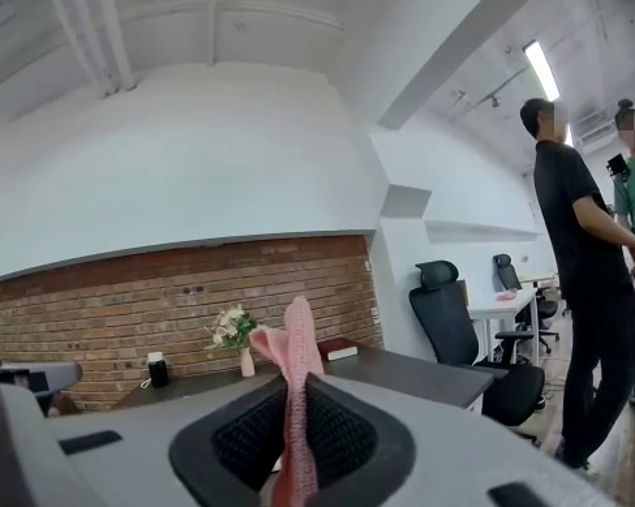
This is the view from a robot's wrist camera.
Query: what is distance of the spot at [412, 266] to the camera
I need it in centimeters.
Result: Approx. 120.0 centimeters
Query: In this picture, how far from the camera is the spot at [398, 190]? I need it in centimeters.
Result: Approx. 114.2 centimeters
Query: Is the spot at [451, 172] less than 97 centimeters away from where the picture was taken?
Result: Nope
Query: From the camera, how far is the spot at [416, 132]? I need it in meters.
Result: Approx. 1.910 meters
